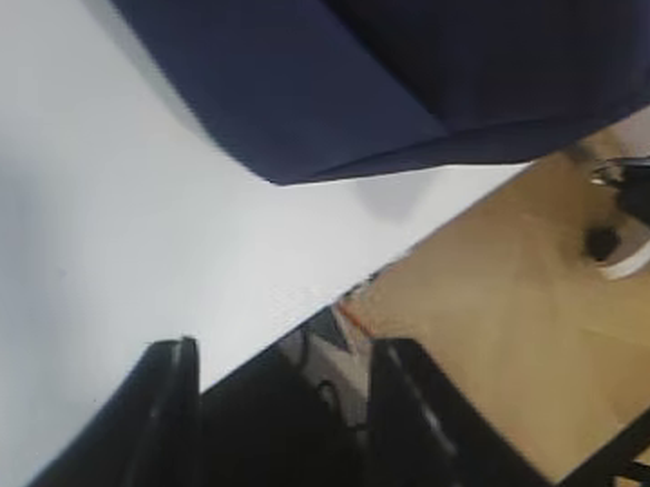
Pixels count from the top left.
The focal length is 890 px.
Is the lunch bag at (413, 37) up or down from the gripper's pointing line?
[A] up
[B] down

[A] up

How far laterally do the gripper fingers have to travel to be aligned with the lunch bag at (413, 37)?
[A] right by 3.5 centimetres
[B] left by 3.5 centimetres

[A] right by 3.5 centimetres

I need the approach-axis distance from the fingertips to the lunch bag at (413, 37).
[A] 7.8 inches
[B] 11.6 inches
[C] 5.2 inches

[C] 5.2 inches

